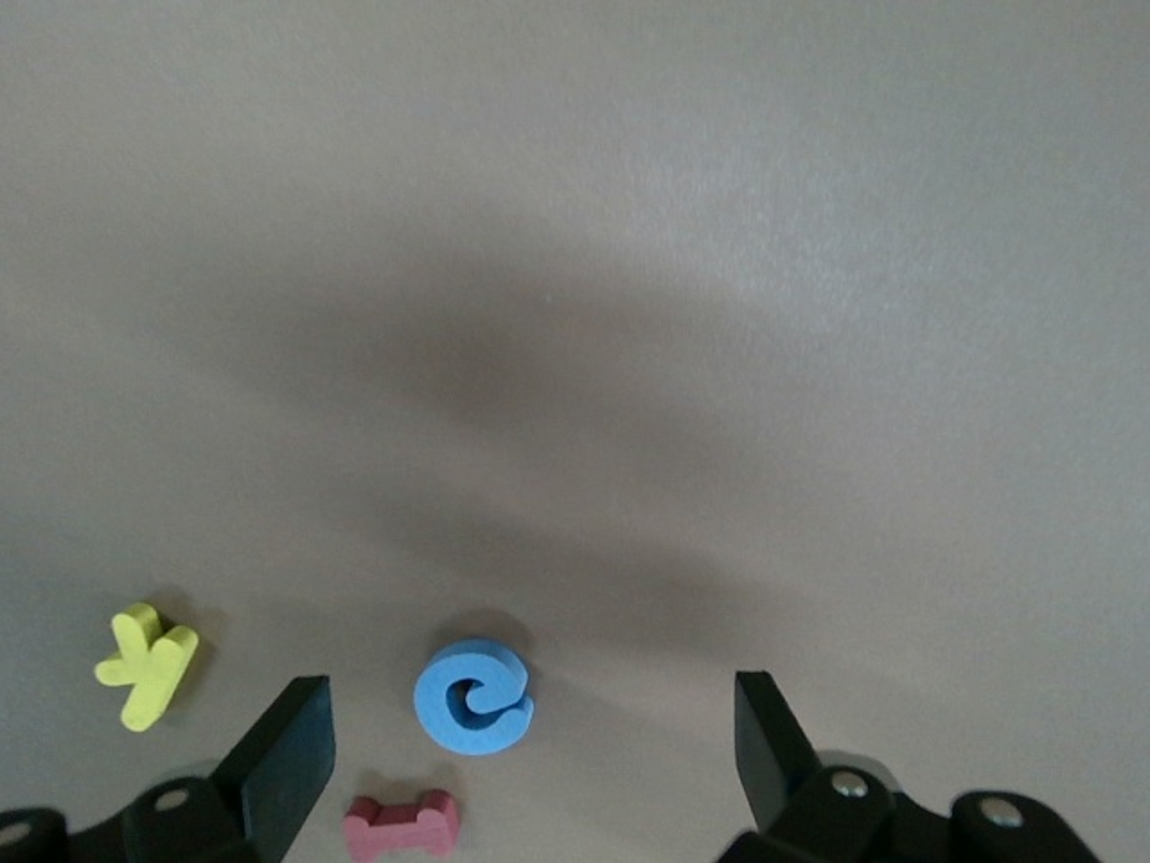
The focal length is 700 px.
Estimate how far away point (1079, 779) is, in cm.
18.7
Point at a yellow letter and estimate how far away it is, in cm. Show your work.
Pixel: (148, 666)
Opposite edges: (114, 652), (176, 687)
Apparent span = sqrt((176 - 114)**2 + (687 - 652)**2) = 71 px
Physical span ~ 2.1 cm
Depth = focal length * physical span / apparent span = 700 * 2.1 / 71 = 20.7 cm
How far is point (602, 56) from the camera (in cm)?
15.7
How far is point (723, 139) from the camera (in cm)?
15.9
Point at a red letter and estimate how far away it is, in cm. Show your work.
Pixel: (405, 822)
Opposite edges: (344, 831), (458, 820)
Apparent span = sqrt((458 - 344)**2 + (831 - 820)**2) = 115 px
Physical span ~ 3.4 cm
Depth = focal length * physical span / apparent span = 700 * 3.4 / 115 = 20.7 cm
